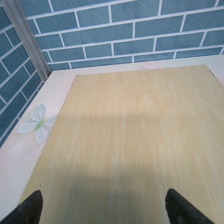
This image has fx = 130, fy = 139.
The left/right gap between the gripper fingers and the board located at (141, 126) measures 62 mm to the right.
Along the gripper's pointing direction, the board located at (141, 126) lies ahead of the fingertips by 116 mm.
